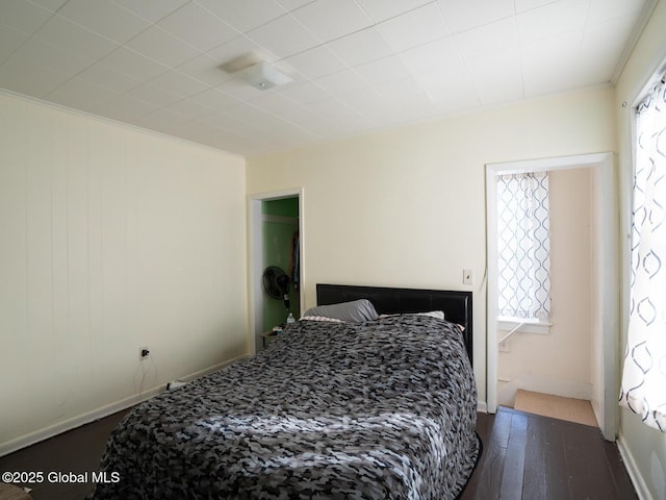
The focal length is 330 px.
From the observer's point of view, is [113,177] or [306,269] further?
[306,269]

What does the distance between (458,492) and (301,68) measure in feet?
8.39

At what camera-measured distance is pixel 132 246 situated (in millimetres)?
2959

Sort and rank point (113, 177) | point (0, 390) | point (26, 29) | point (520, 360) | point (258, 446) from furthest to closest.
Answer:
1. point (520, 360)
2. point (113, 177)
3. point (0, 390)
4. point (26, 29)
5. point (258, 446)

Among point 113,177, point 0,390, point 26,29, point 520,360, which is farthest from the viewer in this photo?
point 520,360

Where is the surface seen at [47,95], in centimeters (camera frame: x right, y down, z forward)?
(-200, -108, 231)

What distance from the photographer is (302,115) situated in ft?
9.09

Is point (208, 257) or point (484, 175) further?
point (208, 257)

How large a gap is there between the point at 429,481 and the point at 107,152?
10.6ft

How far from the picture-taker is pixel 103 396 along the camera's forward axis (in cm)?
277

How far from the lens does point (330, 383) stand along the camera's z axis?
1.89 meters

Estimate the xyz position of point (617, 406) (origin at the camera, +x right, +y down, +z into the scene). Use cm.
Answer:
(191, 105, 222)

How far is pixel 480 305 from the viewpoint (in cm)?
267

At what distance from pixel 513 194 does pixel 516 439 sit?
2.32 meters

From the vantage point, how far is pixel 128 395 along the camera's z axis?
9.62ft

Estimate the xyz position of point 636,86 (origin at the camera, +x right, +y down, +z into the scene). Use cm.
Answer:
(158, -85, 172)

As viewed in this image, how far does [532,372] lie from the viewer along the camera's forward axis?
3.40 metres

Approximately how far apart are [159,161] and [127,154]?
29 centimetres

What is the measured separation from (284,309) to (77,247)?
263cm

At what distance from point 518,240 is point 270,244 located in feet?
9.54

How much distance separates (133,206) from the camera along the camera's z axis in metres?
2.96

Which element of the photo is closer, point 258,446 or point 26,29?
point 258,446

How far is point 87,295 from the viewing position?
2666mm
